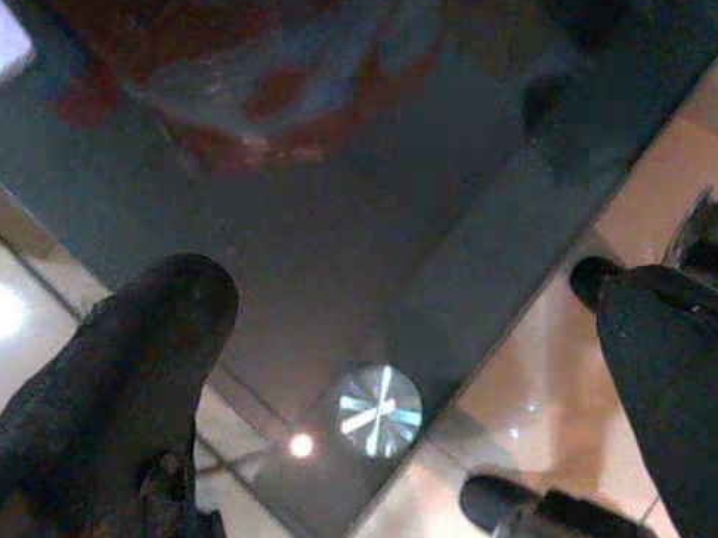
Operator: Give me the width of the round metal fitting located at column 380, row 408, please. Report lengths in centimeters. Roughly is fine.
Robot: About 3 centimeters
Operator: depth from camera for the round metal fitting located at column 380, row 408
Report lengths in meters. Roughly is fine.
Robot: About 0.21 meters
